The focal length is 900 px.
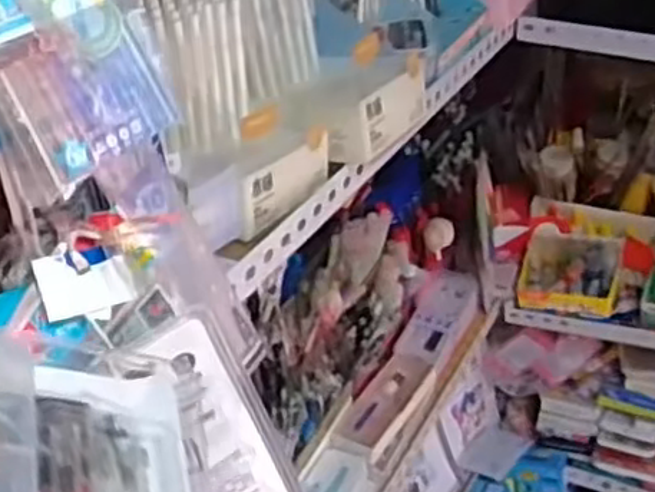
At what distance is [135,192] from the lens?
0.46 metres

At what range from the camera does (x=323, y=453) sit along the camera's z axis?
1002 millimetres

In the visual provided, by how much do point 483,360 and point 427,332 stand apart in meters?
0.31

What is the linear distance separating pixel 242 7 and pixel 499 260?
72.4 cm

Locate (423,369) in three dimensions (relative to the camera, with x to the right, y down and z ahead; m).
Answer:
(0.124, 0.159, 1.142)

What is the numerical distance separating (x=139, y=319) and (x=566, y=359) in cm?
104.7

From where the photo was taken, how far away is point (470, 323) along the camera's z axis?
1.25 meters

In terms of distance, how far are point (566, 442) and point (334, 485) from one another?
579 mm

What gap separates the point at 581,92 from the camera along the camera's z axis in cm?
128.5

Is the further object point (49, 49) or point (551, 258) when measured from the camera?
point (551, 258)

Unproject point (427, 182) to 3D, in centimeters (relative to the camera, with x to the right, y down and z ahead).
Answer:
(14.7, -9.0, 131.7)

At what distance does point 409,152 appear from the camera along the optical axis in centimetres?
124.8

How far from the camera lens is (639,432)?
53.97 inches

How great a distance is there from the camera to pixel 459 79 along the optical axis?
0.93m

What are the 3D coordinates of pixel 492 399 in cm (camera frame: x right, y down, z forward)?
(27.3, 25.5, 146.7)

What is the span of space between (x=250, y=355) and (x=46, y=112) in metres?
0.25

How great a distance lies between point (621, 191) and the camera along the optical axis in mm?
1231

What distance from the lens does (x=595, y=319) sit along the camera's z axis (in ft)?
4.06

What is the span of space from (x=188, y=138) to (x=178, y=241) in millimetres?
194
